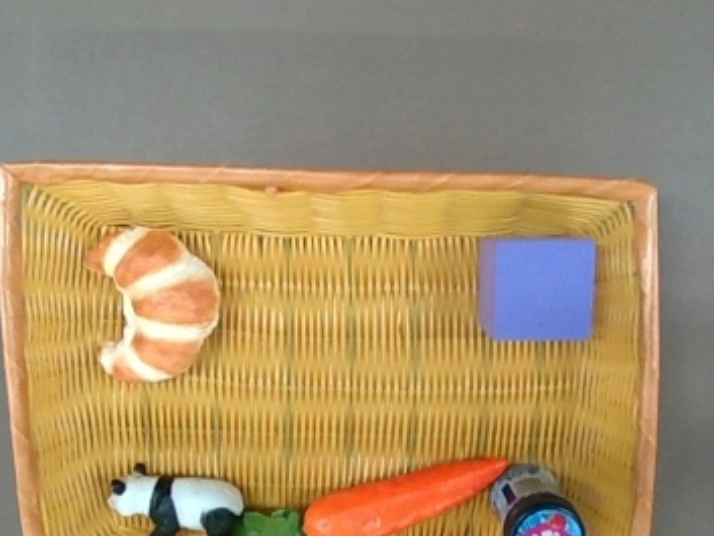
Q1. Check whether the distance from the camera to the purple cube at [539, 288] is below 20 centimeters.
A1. no

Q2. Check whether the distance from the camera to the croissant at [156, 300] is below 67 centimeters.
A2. yes

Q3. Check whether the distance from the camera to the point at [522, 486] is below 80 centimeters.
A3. yes

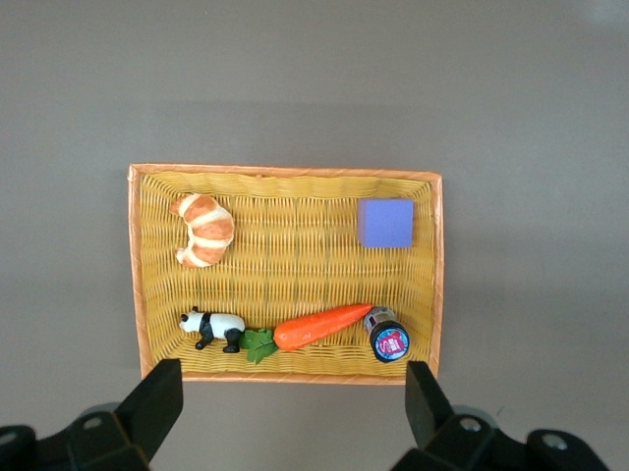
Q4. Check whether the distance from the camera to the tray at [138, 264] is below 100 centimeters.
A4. yes

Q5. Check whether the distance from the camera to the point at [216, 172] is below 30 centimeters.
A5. no

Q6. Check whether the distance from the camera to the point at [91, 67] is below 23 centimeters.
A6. no

